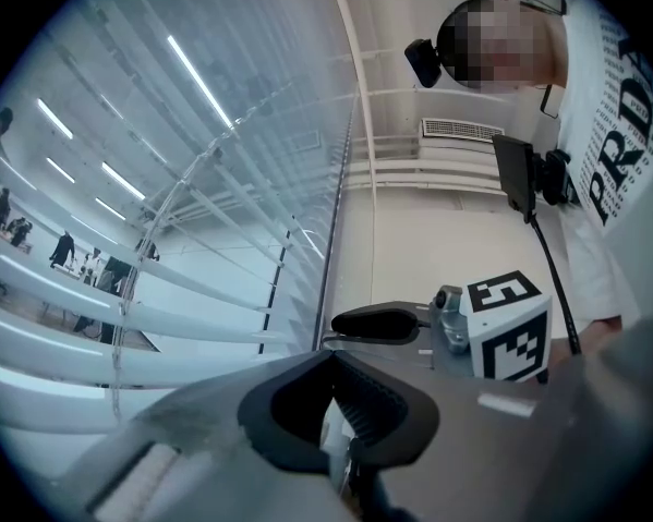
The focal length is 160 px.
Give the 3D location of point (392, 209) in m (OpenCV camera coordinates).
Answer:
(0.784, -0.607, 1.819)

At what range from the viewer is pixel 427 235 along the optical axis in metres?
1.615

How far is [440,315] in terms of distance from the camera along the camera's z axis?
0.115m

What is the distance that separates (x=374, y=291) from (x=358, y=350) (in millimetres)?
1428

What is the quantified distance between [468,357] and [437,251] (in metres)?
1.807

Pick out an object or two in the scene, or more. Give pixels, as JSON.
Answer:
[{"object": "clear rod", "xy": [134, 281]}]

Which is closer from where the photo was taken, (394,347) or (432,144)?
(394,347)

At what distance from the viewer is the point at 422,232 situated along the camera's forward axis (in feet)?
5.384

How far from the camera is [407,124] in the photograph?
1.506 m

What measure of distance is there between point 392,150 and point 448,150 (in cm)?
62.1

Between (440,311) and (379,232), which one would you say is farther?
(379,232)

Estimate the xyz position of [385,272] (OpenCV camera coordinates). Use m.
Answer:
(0.567, 0.115, 1.530)

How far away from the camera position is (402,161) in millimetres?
1349

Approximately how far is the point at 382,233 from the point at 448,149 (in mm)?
1142

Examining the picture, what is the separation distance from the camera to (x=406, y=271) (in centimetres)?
150.5

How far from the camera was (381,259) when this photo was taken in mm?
1590

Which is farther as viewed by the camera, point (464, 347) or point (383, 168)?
point (383, 168)

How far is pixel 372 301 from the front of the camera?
1445mm
